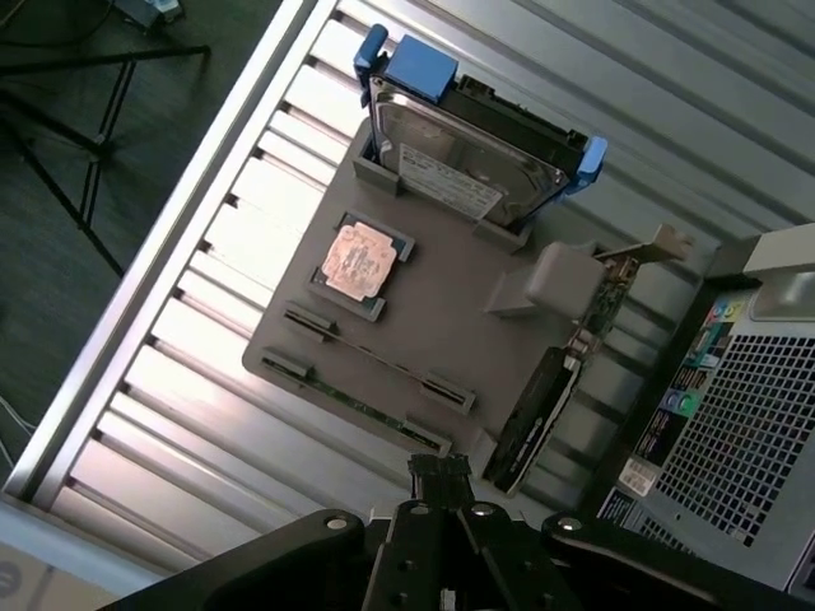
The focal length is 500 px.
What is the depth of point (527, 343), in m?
0.358
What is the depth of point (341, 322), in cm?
35.7
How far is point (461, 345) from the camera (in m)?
0.358
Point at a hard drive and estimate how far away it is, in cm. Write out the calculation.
Position in the image: (462, 147)
Edge pixels: (363, 87), (563, 195)
Size in pixels = √((563 - 363)² + (195 - 87)²) = 227 px
Real size ≈ 10.7 cm
Depth = focal length · real size / size in pixels = 500 · 10.7 / 227 = 23.6 cm
